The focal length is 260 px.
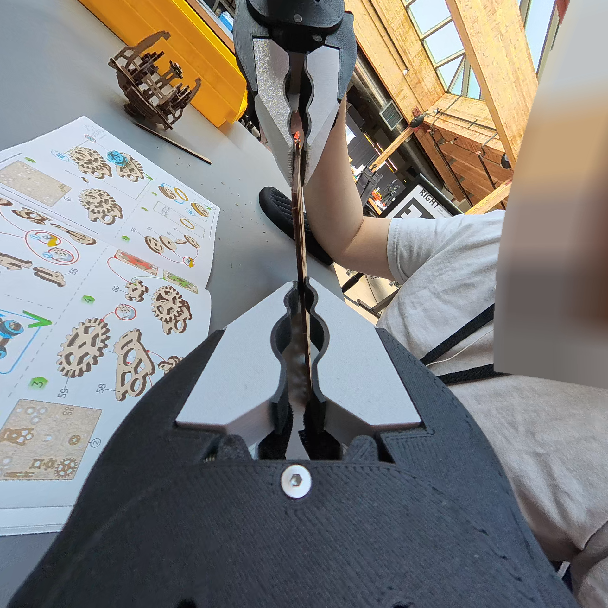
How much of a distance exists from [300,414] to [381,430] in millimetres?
161

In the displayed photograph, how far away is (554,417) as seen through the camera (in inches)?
9.61

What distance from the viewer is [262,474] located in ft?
0.168

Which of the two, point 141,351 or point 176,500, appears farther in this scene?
point 141,351

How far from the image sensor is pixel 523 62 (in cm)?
353.4

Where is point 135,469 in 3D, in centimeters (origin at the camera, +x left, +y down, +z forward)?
(3.7, 3.6, 5.6)

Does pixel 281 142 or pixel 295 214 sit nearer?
pixel 295 214

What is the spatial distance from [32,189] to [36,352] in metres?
0.119

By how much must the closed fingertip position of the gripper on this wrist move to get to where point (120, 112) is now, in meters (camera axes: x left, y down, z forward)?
(0.209, -0.204, 0.138)

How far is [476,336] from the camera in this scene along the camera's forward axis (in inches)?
12.72

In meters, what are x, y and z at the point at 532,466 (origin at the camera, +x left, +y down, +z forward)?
(-0.214, 0.152, 0.239)

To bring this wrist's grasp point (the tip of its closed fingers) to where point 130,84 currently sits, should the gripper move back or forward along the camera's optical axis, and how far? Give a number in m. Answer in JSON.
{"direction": "forward", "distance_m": 0.131}

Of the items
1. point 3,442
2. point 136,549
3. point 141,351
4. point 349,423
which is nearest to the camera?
point 136,549

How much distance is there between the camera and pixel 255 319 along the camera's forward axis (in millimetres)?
101

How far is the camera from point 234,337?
0.303 feet

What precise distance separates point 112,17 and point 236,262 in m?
0.495

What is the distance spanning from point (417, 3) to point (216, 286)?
25.666 ft

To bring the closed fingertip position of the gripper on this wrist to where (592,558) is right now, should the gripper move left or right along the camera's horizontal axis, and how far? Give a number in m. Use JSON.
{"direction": "right", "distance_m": 0.237}

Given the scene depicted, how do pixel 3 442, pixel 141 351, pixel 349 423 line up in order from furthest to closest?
pixel 141 351 → pixel 3 442 → pixel 349 423

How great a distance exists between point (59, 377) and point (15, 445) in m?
0.026

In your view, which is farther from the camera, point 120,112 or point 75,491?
point 120,112

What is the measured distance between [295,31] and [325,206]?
22.3cm

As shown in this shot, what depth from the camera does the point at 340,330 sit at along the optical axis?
0.095 m

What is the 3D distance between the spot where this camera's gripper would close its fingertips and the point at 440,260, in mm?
324

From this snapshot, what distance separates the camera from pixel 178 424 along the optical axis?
65 millimetres

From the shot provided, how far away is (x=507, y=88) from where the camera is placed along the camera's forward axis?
12.131 ft

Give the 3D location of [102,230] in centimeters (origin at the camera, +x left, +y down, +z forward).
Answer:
(14.0, -5.1, 17.7)
